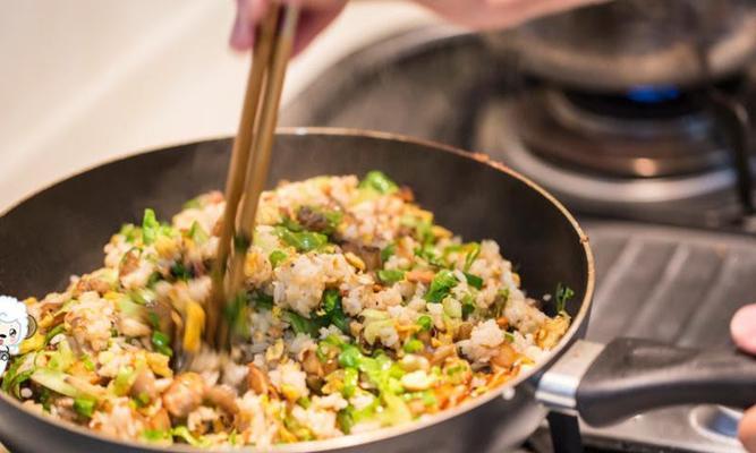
how long is the thing, the diced vegetable located at (x=302, y=239)
Measure in centimetres.
Roughly 2.2 cm at its longest.
How far does the burner cap located at (x=621, y=133) extend at its longest? Measure in centimetres.
About 13.1 cm.
distance from camera to the burner cap located at (x=621, y=133)? Measure in centimetres.
About 93.0 cm from the camera.
